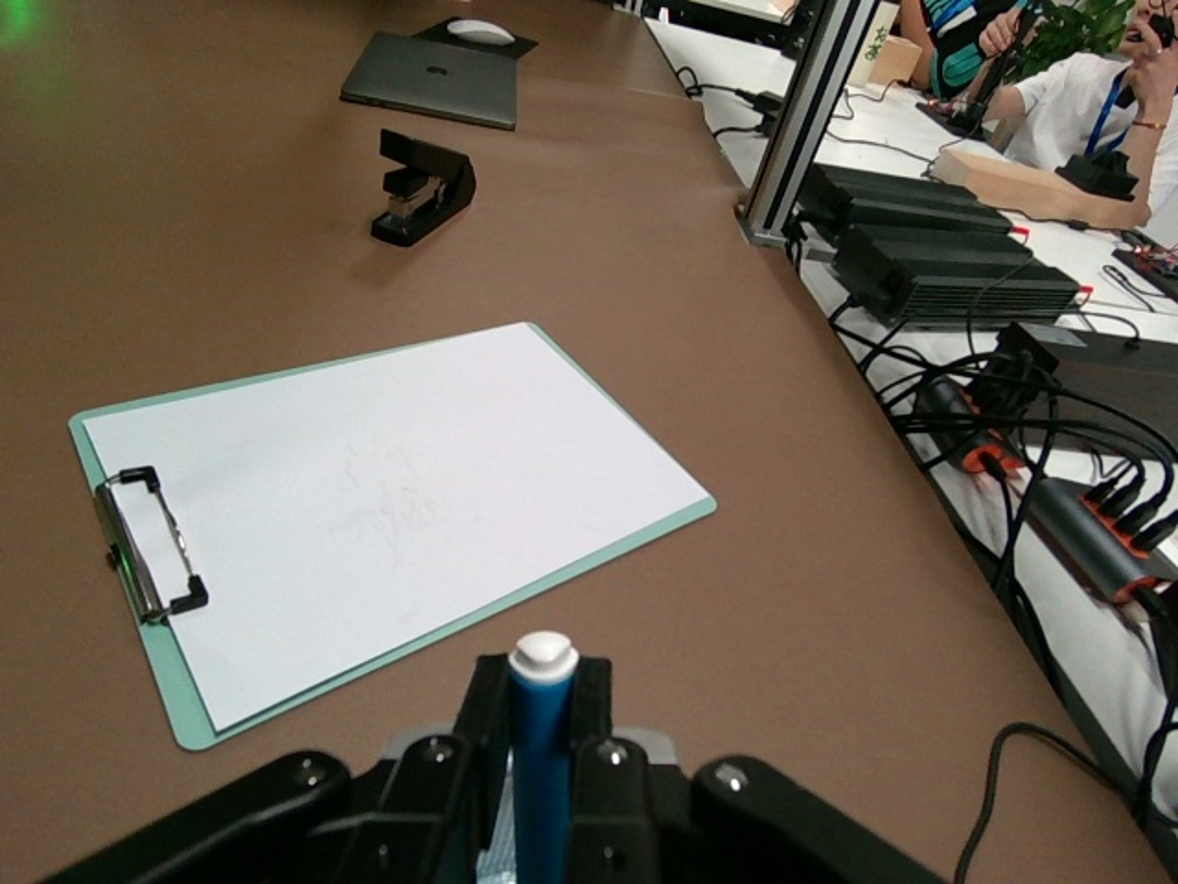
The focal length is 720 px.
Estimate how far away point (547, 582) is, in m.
0.376
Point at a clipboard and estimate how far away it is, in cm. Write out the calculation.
Pixel: (461, 474)
Edge pixels: (124, 588), (593, 383)
Size in pixels = sqrt((593 - 124)**2 + (588 - 383)**2) = 512 px
True size ~ 31.0 cm
Depth = focal length * true size / size in pixels = 720 * 31.0 / 512 = 43.6 cm
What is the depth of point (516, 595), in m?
0.365
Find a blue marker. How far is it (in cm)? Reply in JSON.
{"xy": [545, 658], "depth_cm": 14.2}
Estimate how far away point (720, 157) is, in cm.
100.1
